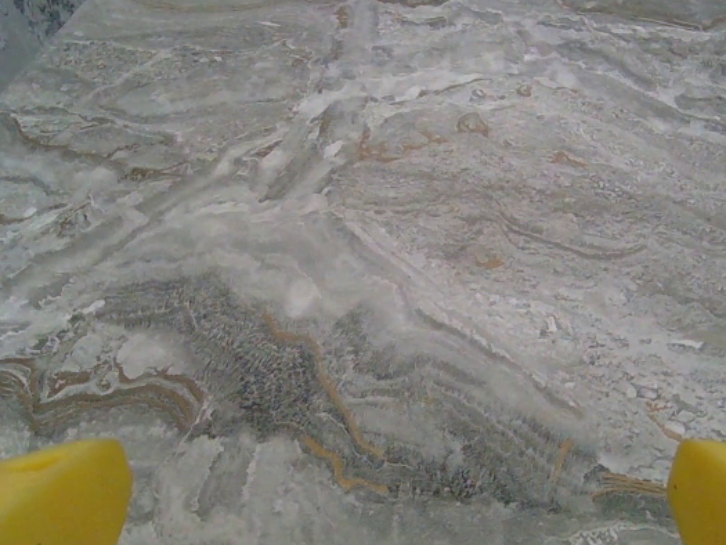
Q1. If I'm looking through this camera, how far away is the surface at (143, 505)?
[A] 9.8 cm
[B] 15.1 cm
[C] 6.4 cm
[D] 4.1 cm
A1. B

Q2. The surface at (353, 533) vs the surface at (208, 154): is the first one farther from the camera?
[A] No
[B] Yes
A2. A

Q3. is the surface at (515, 430) closer than 20 cm to the camera
[A] No
[B] Yes
A3. B

Q4. In this picture, how far from the camera is the surface at (563, 20)?
[A] 57.2 cm
[B] 27.5 cm
[C] 13.2 cm
A4. B

Q5. If you measured straight from the surface at (563, 20) to the surface at (208, 154) with a ruler, what would you get?
[A] 19.3 cm
[B] 40.9 cm
[C] 9.1 cm
[D] 86.4 cm
A5. A

Q6. How far is the surface at (291, 318) from me, looking through this camera?
[A] 18.2 cm
[B] 32.4 cm
A6. A

Q7. What's the depth of the surface at (439, 372) in this frame?
[A] 9.0 cm
[B] 55.9 cm
[C] 30.4 cm
[D] 16.6 cm
A7. D

